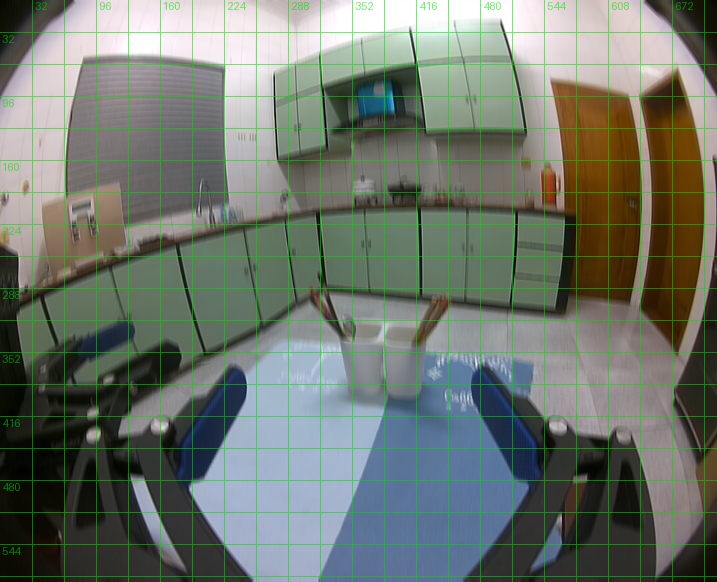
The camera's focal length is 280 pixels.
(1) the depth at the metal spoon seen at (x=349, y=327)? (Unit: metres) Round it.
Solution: Approx. 0.5 metres
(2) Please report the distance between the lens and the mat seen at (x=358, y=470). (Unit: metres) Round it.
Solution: Approx. 0.3 metres
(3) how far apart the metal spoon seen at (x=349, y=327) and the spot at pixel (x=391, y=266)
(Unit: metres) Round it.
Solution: Approx. 1.8 metres
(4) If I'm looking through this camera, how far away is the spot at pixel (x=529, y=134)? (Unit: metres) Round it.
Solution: Approx. 1.7 metres
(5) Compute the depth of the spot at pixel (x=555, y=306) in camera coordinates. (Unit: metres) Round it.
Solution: Approx. 1.7 metres
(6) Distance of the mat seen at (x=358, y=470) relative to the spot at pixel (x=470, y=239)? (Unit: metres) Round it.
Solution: Approx. 1.8 metres
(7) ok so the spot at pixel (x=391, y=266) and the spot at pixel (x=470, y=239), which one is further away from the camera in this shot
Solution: The spot at pixel (x=391, y=266)
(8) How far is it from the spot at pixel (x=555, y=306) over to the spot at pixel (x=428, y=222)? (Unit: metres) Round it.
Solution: Approx. 1.2 metres
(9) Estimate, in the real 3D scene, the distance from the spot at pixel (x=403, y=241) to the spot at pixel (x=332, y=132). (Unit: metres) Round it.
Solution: Approx. 1.2 metres
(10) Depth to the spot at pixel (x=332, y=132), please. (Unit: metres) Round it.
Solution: Approx. 2.1 metres
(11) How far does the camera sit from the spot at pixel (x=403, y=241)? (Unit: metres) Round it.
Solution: Approx. 2.1 metres
